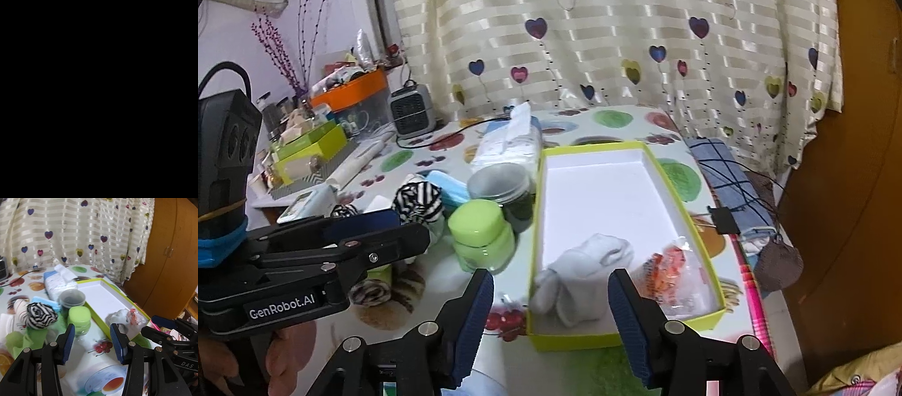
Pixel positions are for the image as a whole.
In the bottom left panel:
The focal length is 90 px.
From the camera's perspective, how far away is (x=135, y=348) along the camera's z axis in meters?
0.07

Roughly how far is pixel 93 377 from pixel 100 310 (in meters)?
0.20

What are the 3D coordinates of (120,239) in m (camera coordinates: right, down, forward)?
(0.219, -0.550, 0.771)

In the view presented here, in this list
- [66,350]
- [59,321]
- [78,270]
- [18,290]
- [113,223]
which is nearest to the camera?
[66,350]

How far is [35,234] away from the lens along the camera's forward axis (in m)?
0.41

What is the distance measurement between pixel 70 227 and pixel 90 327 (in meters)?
0.65

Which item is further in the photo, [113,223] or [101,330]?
[113,223]

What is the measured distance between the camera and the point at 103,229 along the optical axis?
0.65 m

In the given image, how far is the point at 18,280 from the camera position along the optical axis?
333mm

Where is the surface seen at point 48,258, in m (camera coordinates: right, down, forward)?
(-0.364, -0.288, 0.572)

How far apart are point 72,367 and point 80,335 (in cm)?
8.3

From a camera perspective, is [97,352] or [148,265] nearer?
[97,352]

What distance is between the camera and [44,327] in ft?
0.49

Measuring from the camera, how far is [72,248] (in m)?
0.63

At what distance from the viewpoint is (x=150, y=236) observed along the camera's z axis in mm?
746

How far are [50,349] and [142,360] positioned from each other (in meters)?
0.07

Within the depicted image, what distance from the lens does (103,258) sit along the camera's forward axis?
2.765ft
